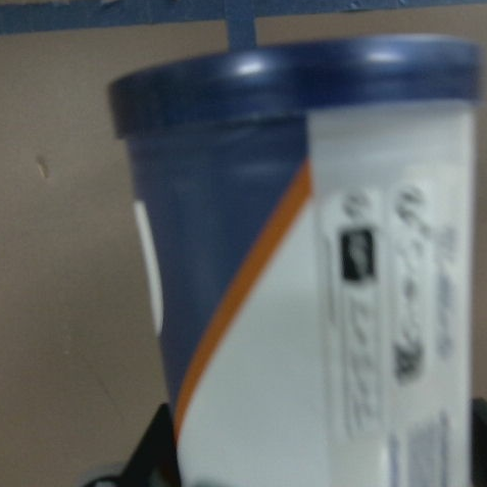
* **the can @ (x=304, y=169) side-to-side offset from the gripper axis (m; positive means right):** -0.008
